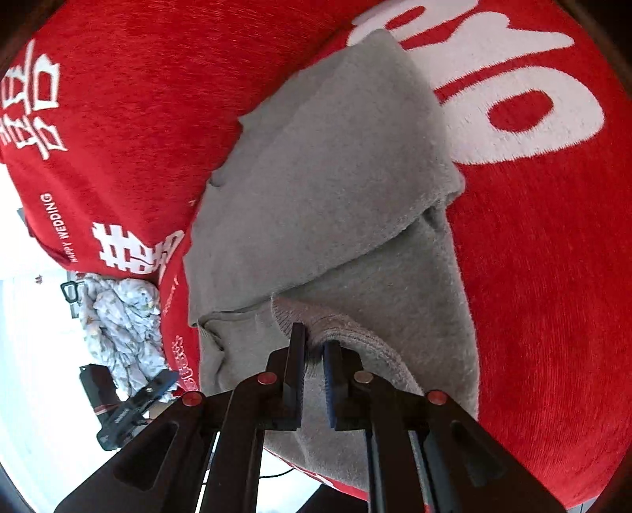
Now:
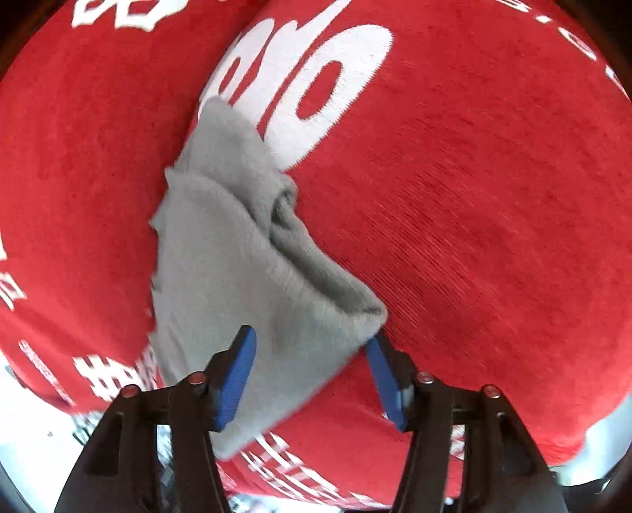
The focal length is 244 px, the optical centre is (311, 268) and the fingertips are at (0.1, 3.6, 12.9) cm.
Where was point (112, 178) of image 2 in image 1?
[219, 59]
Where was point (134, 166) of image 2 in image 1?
[250, 57]
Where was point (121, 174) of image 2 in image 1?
[231, 58]
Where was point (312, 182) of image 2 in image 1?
[478, 195]
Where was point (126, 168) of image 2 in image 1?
[240, 55]
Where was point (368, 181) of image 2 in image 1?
[531, 237]
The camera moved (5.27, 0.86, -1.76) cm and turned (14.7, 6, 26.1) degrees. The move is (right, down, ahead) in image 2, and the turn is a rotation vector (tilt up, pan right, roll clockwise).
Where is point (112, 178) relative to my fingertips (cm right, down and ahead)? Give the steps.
Same point in image 1: (219, 59)
Lens distortion: too large to triangulate
Depth: about 18.8 cm
Right of the camera: about -22.0 cm
Down from the camera: about -9.9 cm
Offset = (right, down, depth) - fingertips = (-22.0, -9.9, 18.8) - (0.1, 3.6, 12.9) = (-22.1, -13.5, 5.9) cm
Would the fingertips close on that exact spot? no
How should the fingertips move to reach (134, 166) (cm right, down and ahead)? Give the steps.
Same point in image 1: (250, 57)
Lens distortion: too large to triangulate
Depth: about 20.2 cm
Right of the camera: about -19.8 cm
Down from the camera: about -11.4 cm
Offset = (right, down, depth) - fingertips = (-19.8, -11.4, 20.2) - (0.1, 3.6, 12.9) = (-19.9, -15.0, 7.3) cm
Would the fingertips close on that exact spot? no
